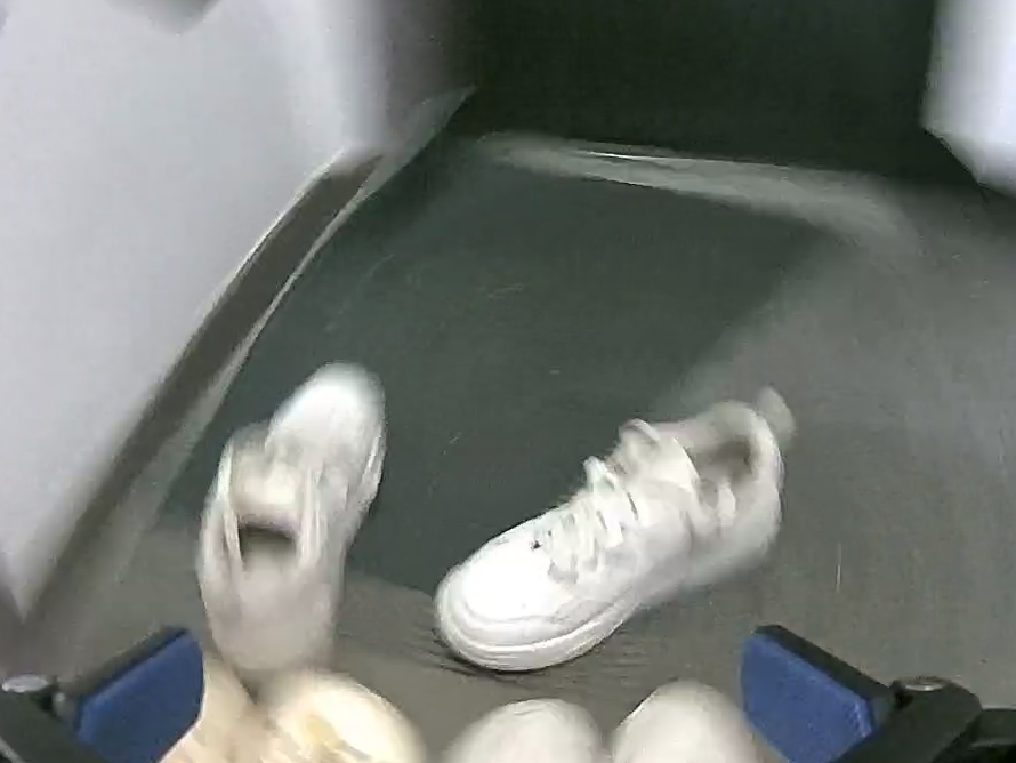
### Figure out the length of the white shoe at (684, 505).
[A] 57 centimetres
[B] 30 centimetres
[B]

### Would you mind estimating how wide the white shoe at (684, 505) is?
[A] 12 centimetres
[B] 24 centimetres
[A]

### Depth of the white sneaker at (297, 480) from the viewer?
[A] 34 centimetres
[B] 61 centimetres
[B]

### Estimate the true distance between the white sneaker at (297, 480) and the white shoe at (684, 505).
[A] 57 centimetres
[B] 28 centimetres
[B]

